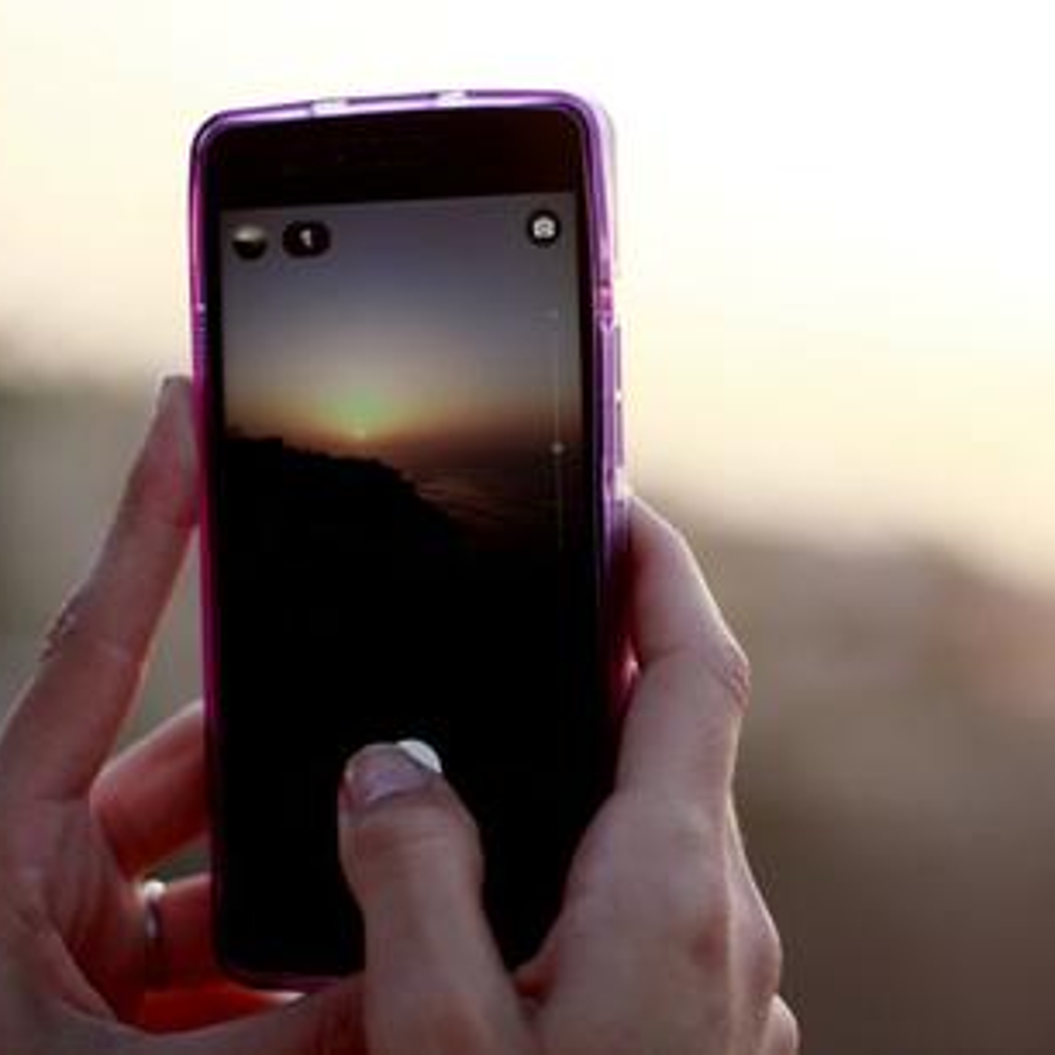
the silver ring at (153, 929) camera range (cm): 50.9
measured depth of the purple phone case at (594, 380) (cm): 48.4
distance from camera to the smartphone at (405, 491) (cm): 49.2
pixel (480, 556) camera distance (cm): 49.1
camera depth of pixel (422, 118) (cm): 49.5
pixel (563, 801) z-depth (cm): 48.7
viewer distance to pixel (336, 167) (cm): 50.0
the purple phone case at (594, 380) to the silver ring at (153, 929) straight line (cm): 12.5
